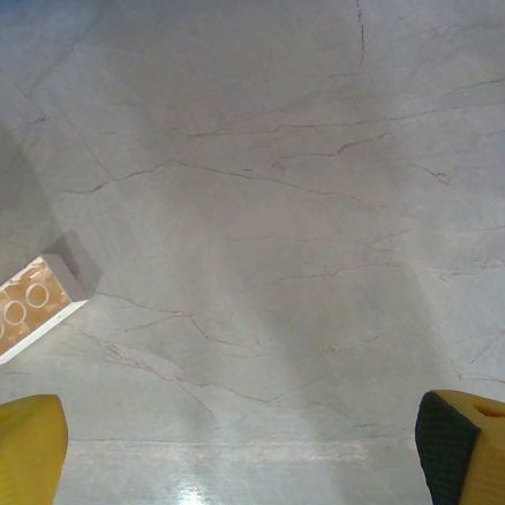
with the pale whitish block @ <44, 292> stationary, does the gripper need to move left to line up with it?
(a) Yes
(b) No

(a)

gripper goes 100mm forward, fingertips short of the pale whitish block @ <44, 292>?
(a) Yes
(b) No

(a)

